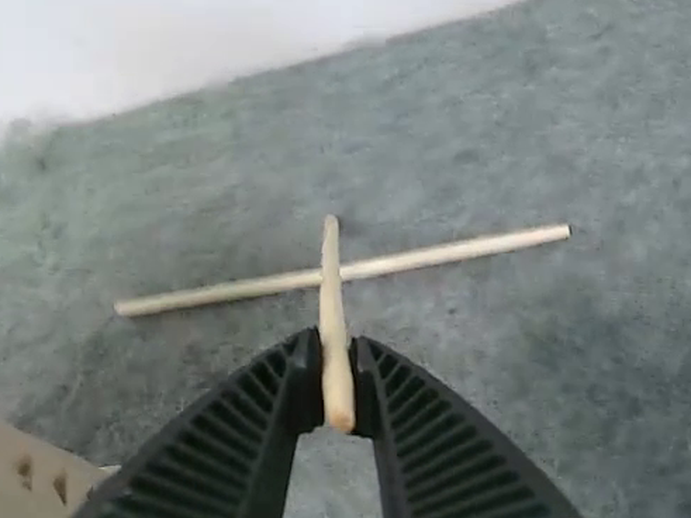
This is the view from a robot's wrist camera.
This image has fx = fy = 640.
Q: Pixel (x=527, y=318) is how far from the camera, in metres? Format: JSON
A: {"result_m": 0.237}
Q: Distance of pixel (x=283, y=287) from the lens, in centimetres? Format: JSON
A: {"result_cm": 27.7}
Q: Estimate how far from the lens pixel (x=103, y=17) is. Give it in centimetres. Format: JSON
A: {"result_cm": 32.3}
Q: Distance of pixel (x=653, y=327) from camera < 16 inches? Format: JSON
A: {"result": true}
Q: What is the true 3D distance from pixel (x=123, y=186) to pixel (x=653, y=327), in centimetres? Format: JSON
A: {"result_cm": 26.4}
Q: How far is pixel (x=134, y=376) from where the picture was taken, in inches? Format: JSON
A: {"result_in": 11.2}
